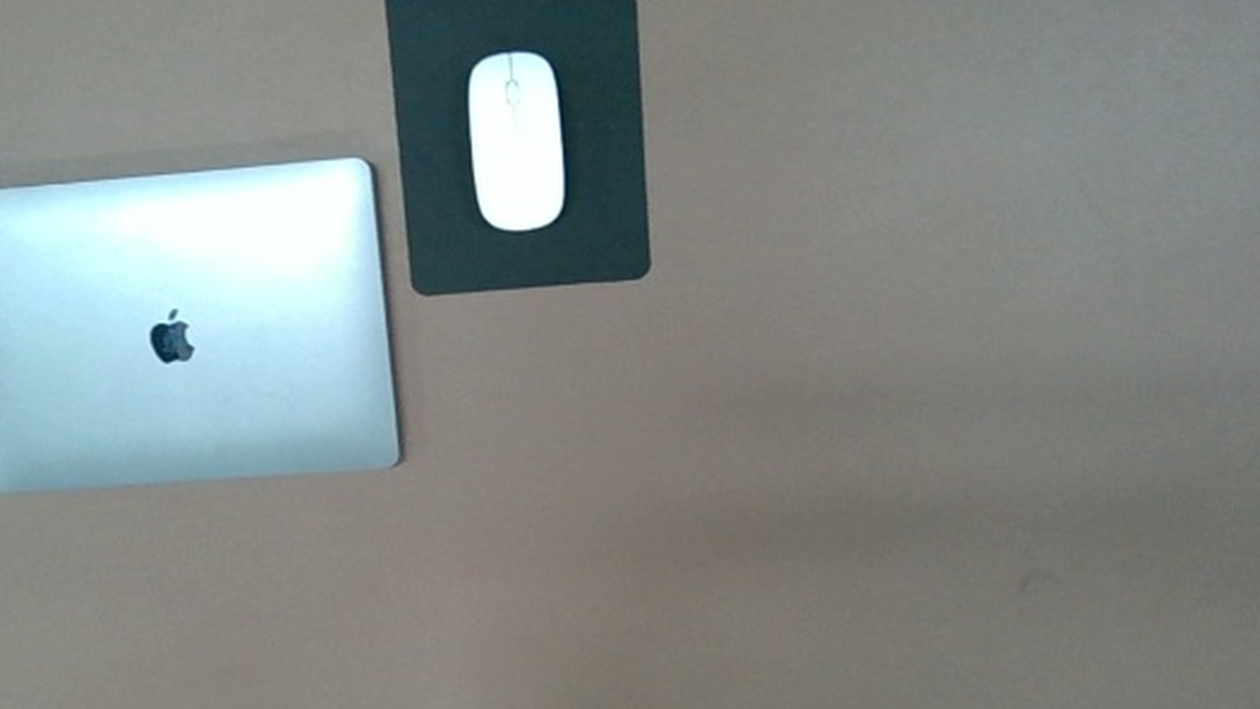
To pass between the mouse and the silver laptop without going around either, which side of the mouse should the fingers skim past, left or right? Left.
If a lid made to fit the mouse were put over the silver laptop, would it be too small? Yes.
If a gripper carried one of them right in front of its camera, which would leave less of the scene visible, the mouse or the silver laptop? The silver laptop.
Measuring horizontal pixel position from the image's left edge, is the mouse nearer to that edge than the silver laptop? No.
